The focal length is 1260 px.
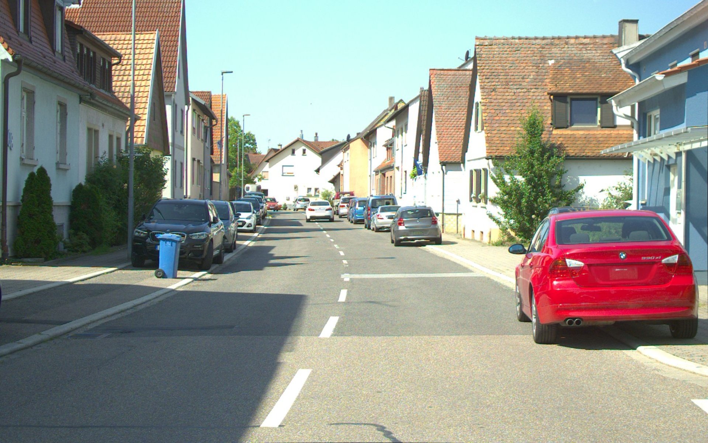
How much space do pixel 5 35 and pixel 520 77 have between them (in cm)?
2414

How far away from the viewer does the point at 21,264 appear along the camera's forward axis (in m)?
27.6

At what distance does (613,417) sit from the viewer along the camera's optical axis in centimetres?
939

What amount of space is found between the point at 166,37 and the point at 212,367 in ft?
137

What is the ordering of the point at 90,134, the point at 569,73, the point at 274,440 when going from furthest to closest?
the point at 569,73, the point at 90,134, the point at 274,440

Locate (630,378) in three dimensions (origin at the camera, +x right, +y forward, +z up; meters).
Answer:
(2.54, 11.50, -1.46)

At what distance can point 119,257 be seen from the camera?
1318 inches

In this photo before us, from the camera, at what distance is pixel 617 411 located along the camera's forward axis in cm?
963

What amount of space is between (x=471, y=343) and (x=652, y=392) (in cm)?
400

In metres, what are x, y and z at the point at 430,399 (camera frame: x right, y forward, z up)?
(0.63, 10.17, -1.45)

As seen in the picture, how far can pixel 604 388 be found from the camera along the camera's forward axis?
10828 millimetres

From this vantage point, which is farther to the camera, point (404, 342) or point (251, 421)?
point (404, 342)

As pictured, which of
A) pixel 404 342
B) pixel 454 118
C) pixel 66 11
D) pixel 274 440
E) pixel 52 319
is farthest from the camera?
pixel 454 118

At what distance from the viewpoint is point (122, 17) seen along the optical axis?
63319mm

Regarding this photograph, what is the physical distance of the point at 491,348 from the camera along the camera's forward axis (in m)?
13.9

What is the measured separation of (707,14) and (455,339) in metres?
14.6

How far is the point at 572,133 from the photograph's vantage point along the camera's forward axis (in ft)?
149

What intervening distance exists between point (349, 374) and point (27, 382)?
289 cm

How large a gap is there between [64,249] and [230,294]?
25.1 ft

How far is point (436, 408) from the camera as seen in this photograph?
980 cm

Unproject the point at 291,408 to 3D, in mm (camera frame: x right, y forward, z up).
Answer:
(-452, 9565, -1440)

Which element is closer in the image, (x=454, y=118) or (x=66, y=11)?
(x=66, y=11)

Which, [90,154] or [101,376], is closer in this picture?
[101,376]
